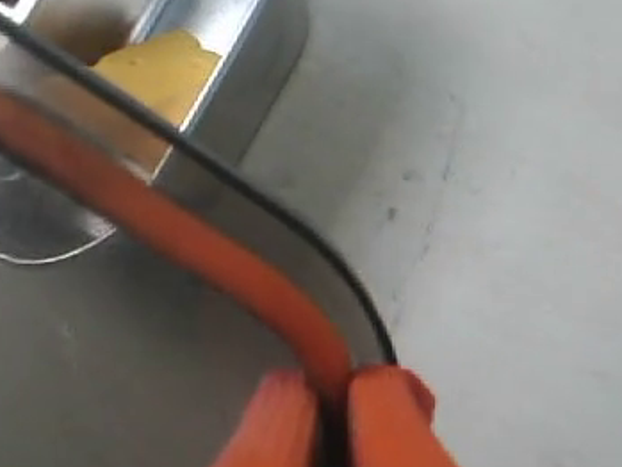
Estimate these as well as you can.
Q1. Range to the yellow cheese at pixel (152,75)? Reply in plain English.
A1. The picture puts the yellow cheese at pixel (152,75) at a depth of 31.8 centimetres.

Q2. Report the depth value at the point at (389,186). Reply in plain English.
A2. The picture puts the point at (389,186) at a depth of 30.1 centimetres.

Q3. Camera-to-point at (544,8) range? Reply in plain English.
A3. From the lens, the point at (544,8) is about 29.7 centimetres away.

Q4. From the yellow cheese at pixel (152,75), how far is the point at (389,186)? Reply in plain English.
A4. In the real scene, the yellow cheese at pixel (152,75) and the point at (389,186) are separated by 9.5 centimetres, point to point.

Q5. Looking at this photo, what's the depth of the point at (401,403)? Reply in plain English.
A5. Relative to the camera, the point at (401,403) sits at a depth of 10.3 centimetres.

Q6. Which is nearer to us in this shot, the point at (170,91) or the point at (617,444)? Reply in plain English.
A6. Of the two, the point at (170,91) and the point at (617,444), the one nearest the camera is the point at (617,444).

